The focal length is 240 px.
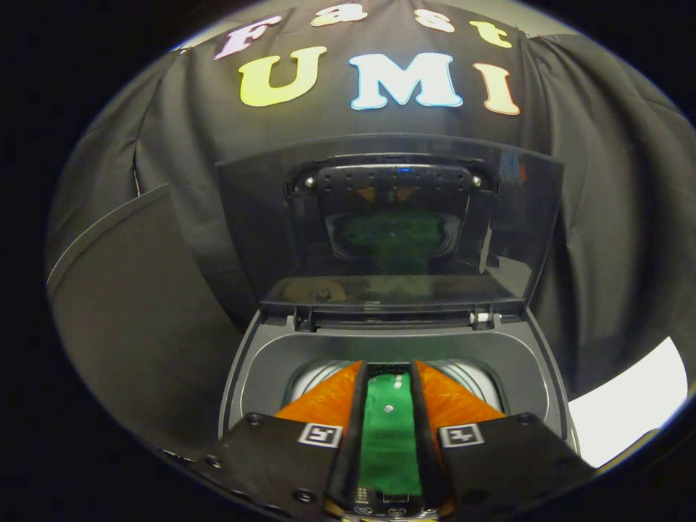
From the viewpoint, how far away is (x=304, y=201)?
209mm

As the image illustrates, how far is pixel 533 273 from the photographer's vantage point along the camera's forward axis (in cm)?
21.6

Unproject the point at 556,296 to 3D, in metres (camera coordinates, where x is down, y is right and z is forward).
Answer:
(0.142, 0.733, 0.596)

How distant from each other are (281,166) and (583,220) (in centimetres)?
84.5

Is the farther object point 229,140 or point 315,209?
point 229,140

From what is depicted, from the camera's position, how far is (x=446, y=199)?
18.5cm

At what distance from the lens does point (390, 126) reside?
2.048 feet

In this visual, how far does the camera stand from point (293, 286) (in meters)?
0.261

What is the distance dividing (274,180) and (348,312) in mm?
177

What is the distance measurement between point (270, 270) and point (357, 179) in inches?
5.67

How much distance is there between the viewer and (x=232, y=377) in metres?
0.193

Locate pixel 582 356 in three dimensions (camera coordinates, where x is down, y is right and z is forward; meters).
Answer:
(0.379, 0.783, 0.439)

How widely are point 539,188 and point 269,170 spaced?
10.07 inches

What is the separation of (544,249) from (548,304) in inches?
27.92

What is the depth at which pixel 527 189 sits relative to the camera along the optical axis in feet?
0.543

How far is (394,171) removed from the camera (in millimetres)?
178

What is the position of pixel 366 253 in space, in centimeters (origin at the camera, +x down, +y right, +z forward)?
(-0.8, 1.8, 23.0)

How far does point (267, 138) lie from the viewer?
0.660 m

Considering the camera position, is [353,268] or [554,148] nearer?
[353,268]

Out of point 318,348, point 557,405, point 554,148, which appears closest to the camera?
point 557,405

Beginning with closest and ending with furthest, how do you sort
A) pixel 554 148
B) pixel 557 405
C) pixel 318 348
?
pixel 557 405
pixel 318 348
pixel 554 148

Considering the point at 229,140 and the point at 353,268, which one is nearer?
the point at 353,268

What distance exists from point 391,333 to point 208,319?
0.236m
